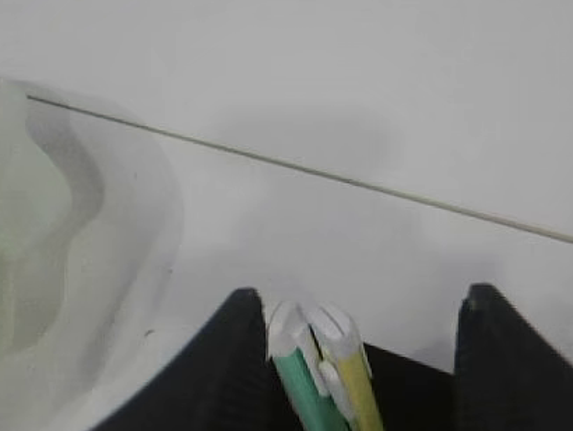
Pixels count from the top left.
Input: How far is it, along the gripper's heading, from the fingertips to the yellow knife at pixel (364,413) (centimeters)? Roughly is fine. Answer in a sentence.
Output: Only counting the approach direction, the yellow knife at pixel (364,413) is forward of the fingertip plane by 6 cm.
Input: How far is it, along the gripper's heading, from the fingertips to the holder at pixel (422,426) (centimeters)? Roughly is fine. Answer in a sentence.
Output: Only counting the approach direction, the holder at pixel (422,426) is forward of the fingertip plane by 6 cm.
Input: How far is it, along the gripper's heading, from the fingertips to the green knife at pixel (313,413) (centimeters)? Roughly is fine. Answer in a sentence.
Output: Only counting the approach direction, the green knife at pixel (313,413) is forward of the fingertip plane by 6 cm.
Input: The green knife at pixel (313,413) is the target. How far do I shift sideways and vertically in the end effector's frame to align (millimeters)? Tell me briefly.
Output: It's 13 mm left and 86 mm down.
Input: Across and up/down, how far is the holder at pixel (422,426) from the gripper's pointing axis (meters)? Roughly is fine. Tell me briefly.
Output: Shift 0.02 m right and 0.09 m down.
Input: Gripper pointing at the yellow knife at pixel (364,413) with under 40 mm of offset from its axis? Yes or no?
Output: no
